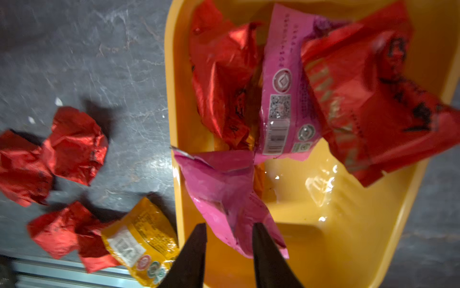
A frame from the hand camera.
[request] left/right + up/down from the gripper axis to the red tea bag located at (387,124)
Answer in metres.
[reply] right by 0.089 meters, up by 0.056 meters
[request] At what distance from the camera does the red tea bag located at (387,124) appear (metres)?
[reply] 0.090 meters
